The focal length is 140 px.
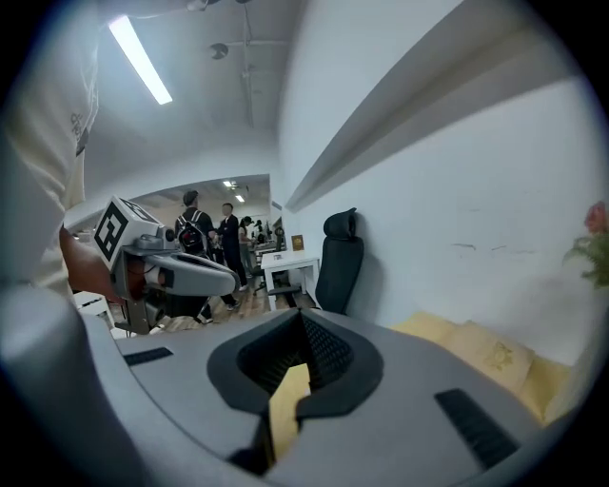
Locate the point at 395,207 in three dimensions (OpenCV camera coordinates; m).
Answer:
(0.378, -0.135, 0.529)

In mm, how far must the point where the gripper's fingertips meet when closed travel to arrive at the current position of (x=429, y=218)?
530

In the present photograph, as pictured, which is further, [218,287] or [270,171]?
[270,171]

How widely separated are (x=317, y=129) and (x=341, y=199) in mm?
463

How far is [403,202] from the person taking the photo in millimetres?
482

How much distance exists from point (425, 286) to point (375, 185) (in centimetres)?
48.2

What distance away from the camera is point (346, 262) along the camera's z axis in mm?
706

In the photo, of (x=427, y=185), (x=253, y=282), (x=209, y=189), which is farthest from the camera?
(x=209, y=189)

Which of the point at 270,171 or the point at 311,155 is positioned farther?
the point at 270,171

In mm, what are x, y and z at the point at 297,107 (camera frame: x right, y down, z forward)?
(-55, -1173, 1009)

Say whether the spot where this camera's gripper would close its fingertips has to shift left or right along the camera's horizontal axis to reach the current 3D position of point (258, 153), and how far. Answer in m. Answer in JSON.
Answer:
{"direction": "left", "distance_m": 0.850}

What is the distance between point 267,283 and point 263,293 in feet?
4.553

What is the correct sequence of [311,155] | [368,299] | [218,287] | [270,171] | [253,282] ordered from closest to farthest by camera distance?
[218,287], [368,299], [311,155], [270,171], [253,282]

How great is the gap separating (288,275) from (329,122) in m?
2.597

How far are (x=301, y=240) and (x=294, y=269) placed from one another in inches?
28.57

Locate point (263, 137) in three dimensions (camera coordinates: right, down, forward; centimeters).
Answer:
(-79.2, -201.9, 241.9)

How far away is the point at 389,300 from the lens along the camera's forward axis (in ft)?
2.007

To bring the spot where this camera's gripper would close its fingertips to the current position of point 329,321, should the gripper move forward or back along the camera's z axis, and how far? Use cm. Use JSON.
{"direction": "back", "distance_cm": 1.8}

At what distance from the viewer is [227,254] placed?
2.632 meters

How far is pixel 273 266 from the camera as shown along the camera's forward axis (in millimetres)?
1431

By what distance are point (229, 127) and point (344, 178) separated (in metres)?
2.847

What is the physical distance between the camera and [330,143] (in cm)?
63.0

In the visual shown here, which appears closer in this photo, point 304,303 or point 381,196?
point 381,196

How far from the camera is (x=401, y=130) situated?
400 millimetres

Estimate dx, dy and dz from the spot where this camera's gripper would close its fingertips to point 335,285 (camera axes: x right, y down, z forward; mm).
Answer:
(184, 201, 669)

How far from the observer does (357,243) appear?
2.118ft

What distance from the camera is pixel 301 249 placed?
2.143 m
